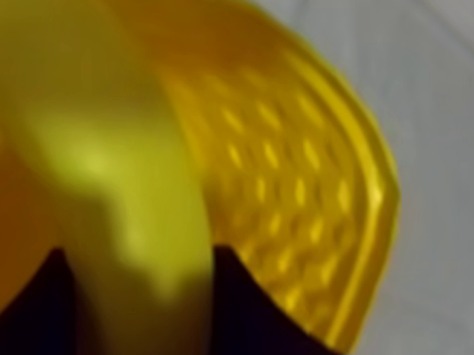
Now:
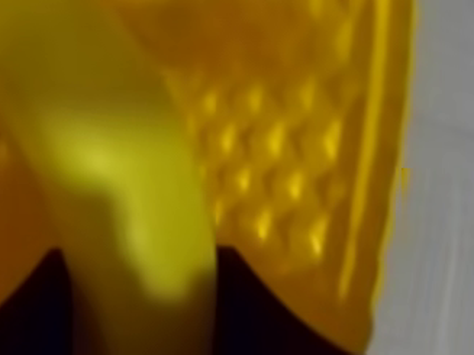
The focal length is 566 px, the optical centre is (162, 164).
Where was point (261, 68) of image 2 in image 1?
[263, 265]
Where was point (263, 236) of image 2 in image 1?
out of view
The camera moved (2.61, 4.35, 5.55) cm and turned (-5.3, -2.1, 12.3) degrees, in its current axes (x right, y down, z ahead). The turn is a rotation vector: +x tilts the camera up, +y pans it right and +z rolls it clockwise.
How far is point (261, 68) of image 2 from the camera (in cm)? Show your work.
Match in image 1: (263, 265)
Lens distortion: small
Corrected for the turn = (263, 265) rotated by (5.3, 2.1, -12.3) degrees = (297, 187)
Disparity in y = 187 - 68 = 119 px
Pixels from centre = 187 - 164 = 23 px
Depth = (focal length * move down - pixels from centre * move ahead) / disparity = (566 * 4.35 - 23 * 5.55) / 119 = (2462.1 - 127.65) / 119 = 2334.45 / 119 = 19.6 cm
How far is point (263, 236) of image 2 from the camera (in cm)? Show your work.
Match in image 1: out of view, so can't triangulate
Depth: about 17.6 cm
